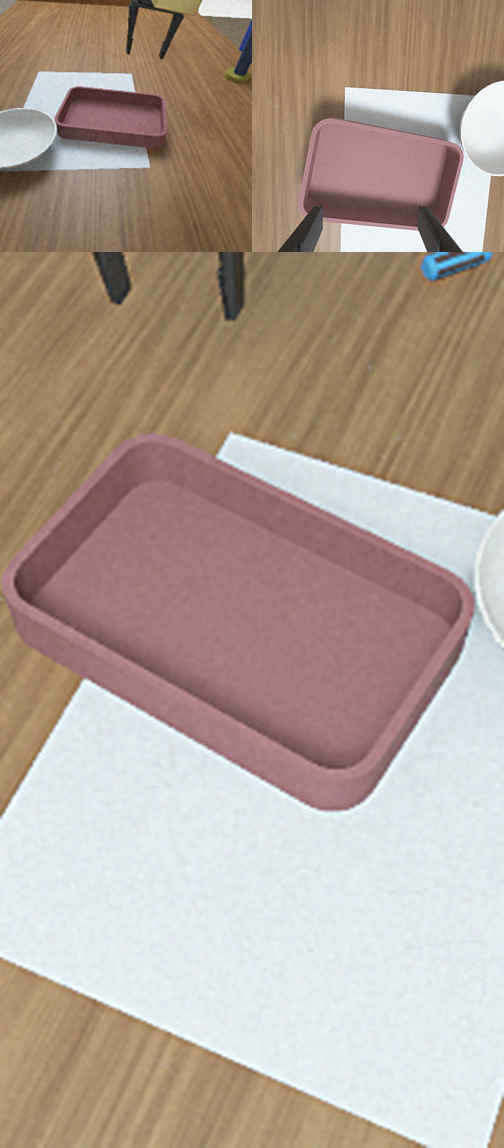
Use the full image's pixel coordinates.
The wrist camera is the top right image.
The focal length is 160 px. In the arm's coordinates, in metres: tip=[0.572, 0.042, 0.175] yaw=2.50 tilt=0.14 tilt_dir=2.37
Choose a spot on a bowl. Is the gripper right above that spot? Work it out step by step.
Bowl: pixel (501, 128)
Spot straight below the gripper: (356, 146)
Gap right in the picture: about 0.305 m
Gap up in the picture: about 0.031 m
Picture right, in the arm's axes = (cos(yaw), sin(yaw)) = (cos(2.50), sin(2.50)) = (-0.801, 0.598)
Picture up, in the arm's axes = (-sin(yaw), cos(yaw)) = (-0.598, -0.801)
Move = gap right * picture right + gap up * picture up = 0.305 * (-0.801, 0.598) + 0.031 * (-0.598, -0.801) = (-0.263, 0.158) m
Target = tip + move = (0.572, 0.042) + (-0.263, 0.158) = (0.309, 0.200) m
Length of the move = sqrt((-0.263)^2 + 0.158^2) = 0.307 m
Lined up (within 0.02 m)? 0.307 >= 0.02, so no
